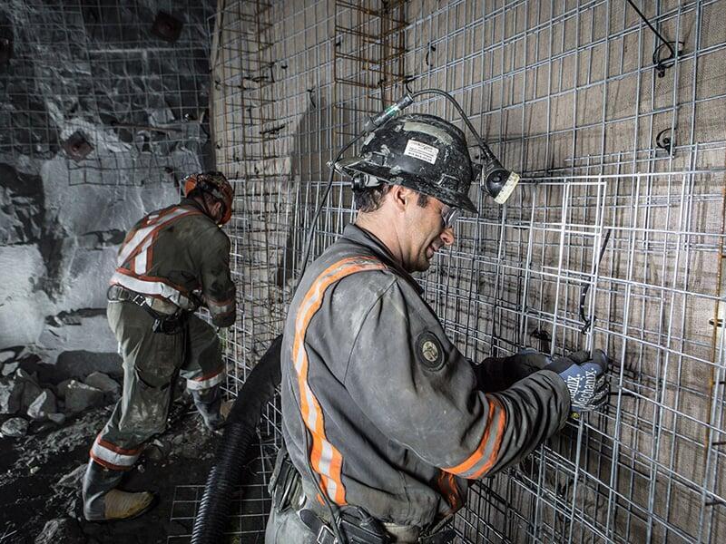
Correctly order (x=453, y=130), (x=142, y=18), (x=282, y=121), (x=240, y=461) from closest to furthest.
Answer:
(x=453, y=130), (x=240, y=461), (x=282, y=121), (x=142, y=18)

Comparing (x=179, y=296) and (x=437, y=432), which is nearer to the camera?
(x=437, y=432)

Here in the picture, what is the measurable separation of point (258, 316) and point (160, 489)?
1.41m

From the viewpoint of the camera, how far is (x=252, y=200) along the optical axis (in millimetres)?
4178

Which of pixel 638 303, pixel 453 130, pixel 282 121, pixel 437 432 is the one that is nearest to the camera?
pixel 437 432

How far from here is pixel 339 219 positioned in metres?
2.56

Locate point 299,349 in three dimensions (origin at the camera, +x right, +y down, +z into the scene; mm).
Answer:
(-171, 206, 1219)

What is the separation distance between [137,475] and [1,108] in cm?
369

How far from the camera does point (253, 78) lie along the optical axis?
3789mm

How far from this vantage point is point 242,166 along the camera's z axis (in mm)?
4389

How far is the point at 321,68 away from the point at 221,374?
2484mm

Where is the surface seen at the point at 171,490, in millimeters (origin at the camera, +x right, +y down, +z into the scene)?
(-1347, 1530, 3191)

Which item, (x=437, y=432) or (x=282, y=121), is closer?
(x=437, y=432)

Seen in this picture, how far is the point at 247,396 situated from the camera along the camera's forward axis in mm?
2821

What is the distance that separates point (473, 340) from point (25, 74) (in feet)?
15.9

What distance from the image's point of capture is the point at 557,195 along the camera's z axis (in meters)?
1.91

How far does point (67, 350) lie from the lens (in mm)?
4710

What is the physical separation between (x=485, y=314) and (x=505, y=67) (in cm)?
114

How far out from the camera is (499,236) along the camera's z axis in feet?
7.13

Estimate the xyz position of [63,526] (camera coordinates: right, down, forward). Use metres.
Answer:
(-1.87, 1.59, 2.82)

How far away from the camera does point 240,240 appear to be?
428 cm

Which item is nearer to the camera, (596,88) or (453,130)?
(453,130)

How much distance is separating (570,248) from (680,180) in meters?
0.45
